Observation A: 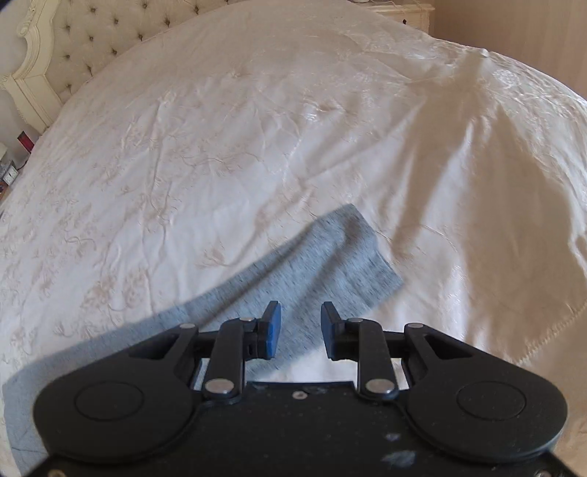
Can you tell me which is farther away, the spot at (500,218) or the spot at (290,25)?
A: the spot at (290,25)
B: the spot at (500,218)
A
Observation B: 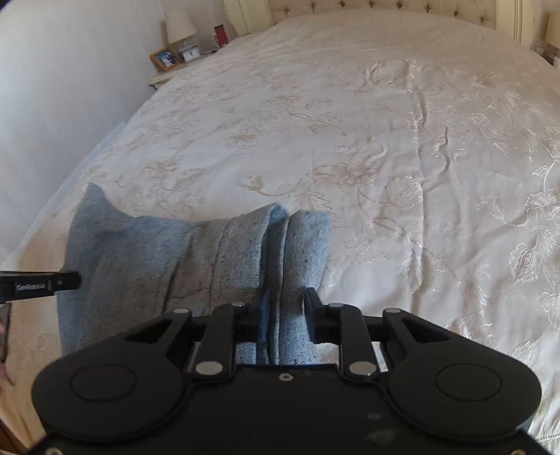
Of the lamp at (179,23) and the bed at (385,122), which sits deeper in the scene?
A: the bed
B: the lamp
B
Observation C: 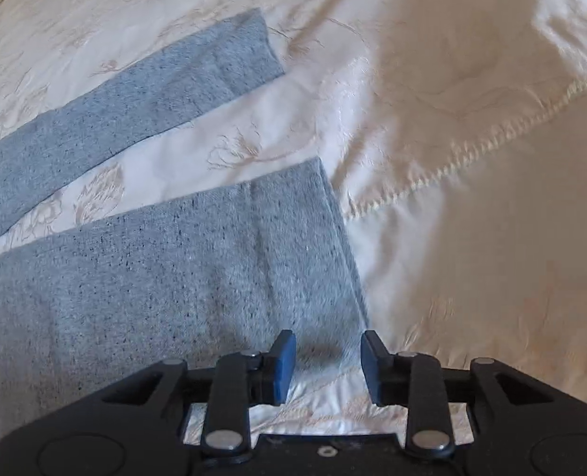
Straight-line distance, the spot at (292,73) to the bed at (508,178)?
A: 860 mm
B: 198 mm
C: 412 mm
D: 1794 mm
B
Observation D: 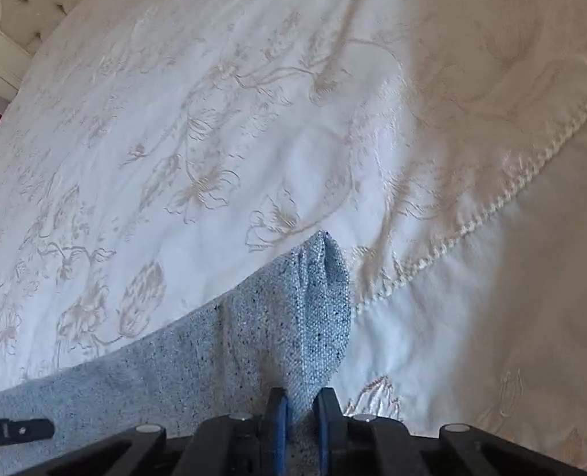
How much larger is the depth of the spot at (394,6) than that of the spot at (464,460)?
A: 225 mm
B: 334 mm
A
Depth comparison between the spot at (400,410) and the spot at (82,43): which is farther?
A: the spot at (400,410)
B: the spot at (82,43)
B
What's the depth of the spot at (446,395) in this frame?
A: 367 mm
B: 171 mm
B
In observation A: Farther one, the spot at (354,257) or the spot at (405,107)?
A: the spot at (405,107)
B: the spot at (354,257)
A
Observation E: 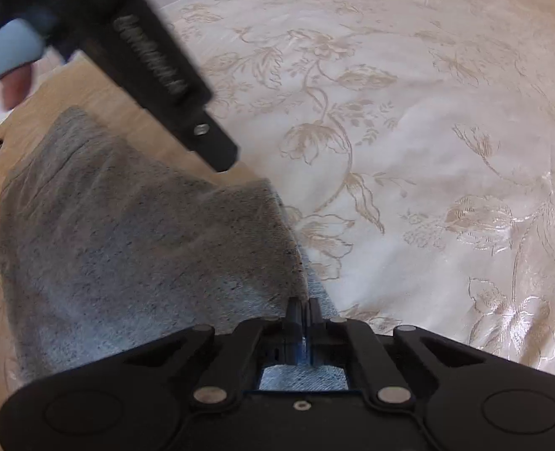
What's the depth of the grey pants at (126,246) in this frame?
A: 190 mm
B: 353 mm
A
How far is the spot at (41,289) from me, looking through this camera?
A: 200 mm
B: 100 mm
A
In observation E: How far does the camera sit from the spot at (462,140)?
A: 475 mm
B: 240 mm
B
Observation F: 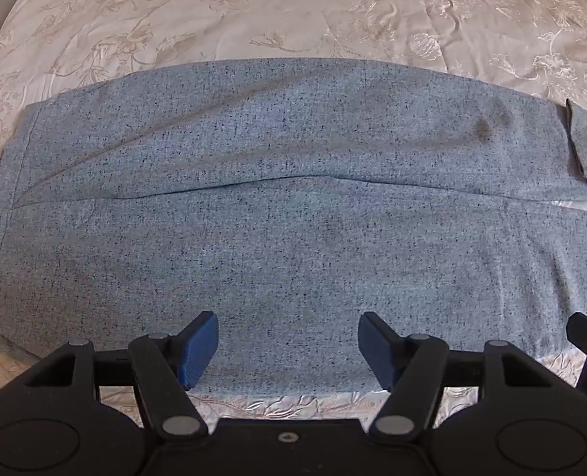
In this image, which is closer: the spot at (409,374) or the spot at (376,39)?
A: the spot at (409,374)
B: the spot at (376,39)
A
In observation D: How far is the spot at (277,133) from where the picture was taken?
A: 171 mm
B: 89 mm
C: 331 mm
C
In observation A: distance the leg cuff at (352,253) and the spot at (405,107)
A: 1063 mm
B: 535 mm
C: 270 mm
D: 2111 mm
C
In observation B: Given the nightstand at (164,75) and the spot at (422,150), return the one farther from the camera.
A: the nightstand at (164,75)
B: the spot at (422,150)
A
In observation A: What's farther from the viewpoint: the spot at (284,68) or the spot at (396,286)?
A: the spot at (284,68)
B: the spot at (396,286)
A
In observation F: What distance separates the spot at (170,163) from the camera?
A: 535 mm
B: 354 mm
B
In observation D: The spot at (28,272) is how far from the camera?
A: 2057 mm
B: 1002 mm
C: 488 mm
C
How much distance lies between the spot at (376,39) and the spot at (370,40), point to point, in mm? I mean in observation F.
11 mm.
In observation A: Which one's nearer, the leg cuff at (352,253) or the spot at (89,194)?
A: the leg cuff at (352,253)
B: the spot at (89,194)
A
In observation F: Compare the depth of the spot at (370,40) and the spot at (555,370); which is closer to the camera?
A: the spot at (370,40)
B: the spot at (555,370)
B
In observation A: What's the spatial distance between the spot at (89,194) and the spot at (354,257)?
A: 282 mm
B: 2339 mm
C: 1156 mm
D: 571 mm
D
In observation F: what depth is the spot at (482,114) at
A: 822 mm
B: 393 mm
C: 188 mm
B
